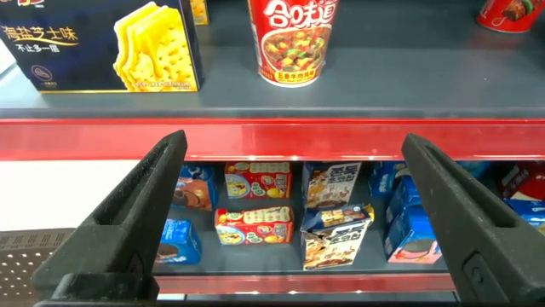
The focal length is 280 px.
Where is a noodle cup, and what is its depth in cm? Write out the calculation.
Position in the image: (291, 43)
Edges: (256, 43), (328, 43)
Size in pixels = 328 - 256 = 72 px
True size ≈ 6.8 cm
Depth = focal length * true size / size in pixels = 280 * 6.8 / 72 = 26.4 cm
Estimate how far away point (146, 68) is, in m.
0.256
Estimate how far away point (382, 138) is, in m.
0.255
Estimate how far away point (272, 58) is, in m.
0.264
